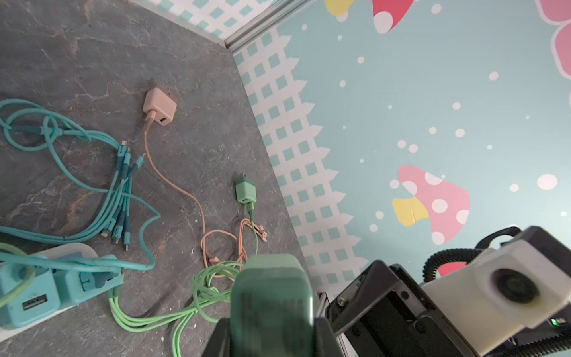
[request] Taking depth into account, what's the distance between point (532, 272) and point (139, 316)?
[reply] About 349 mm, straight-line.
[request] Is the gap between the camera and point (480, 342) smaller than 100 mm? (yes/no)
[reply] no
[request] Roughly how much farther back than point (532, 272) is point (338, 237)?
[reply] I'd say 600 mm.
